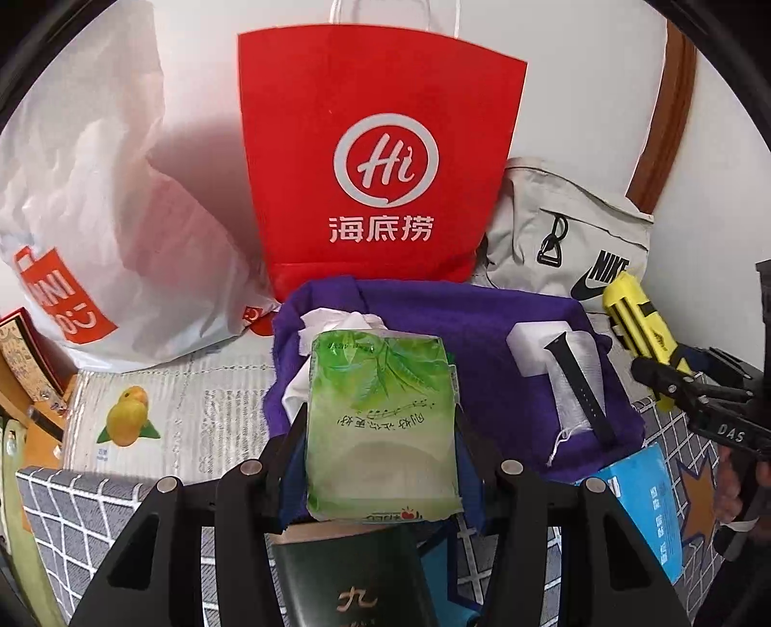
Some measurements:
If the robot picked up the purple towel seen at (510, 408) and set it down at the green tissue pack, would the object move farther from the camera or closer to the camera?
closer
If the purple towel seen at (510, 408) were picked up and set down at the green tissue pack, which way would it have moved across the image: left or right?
left
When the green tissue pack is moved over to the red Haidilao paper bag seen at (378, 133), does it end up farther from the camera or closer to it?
farther
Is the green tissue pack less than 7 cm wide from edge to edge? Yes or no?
yes
